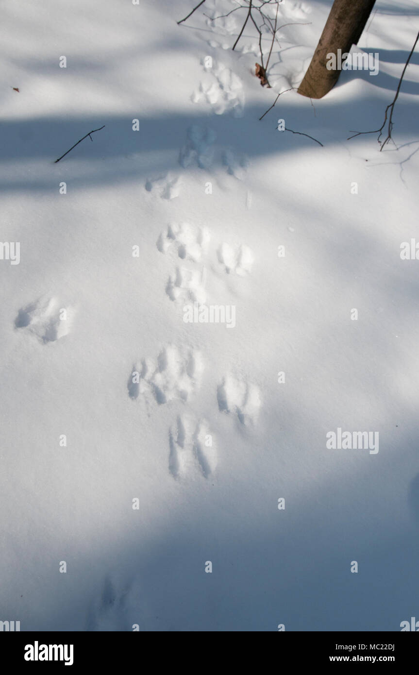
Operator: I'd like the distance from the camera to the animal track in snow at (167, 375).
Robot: Roughly 68.9 cm from the viewpoint.
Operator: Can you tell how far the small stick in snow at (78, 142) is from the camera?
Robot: Estimated at 83.4 cm.
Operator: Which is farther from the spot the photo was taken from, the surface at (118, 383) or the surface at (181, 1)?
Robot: Looks like the surface at (181, 1).
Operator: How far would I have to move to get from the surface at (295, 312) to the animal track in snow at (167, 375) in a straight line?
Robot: About 23.2 cm.
